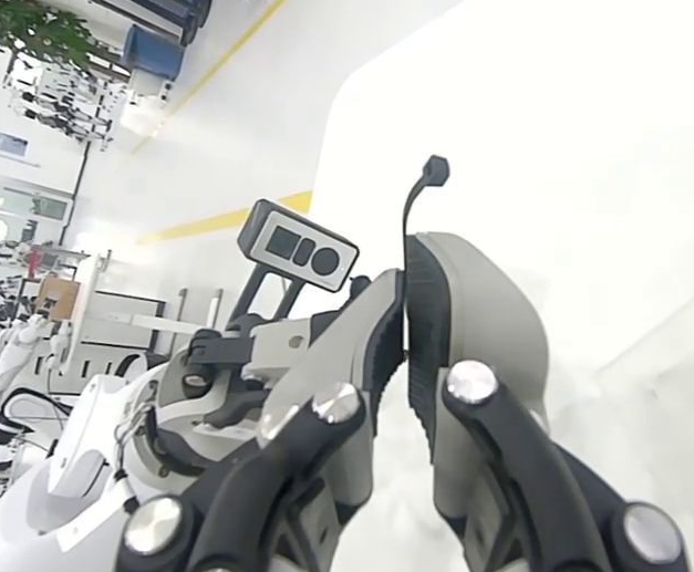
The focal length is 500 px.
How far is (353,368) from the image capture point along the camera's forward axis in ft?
0.32

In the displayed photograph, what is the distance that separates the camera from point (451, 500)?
0.09 metres

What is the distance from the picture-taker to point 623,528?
6.5 centimetres

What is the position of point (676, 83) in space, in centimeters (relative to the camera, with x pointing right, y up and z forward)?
(17.6, 10.8, 23.7)

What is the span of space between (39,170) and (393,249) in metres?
6.14

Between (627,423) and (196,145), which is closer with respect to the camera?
(627,423)

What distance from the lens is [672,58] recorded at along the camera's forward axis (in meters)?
0.24

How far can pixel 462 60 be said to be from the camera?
40.2 centimetres

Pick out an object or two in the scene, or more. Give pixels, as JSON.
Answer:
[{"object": "black zip tie", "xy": [410, 206]}]

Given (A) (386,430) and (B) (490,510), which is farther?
(A) (386,430)

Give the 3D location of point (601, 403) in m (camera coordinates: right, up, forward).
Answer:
(0.131, -0.059, 0.240)

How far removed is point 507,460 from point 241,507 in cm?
3.9

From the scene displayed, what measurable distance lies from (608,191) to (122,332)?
321.7 centimetres

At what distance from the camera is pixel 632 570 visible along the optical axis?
61 millimetres

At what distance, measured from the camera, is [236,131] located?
3.27 metres

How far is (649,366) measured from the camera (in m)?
0.22

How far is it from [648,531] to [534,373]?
36 millimetres

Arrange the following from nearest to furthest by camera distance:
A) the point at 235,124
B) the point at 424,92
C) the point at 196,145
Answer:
the point at 424,92 < the point at 235,124 < the point at 196,145
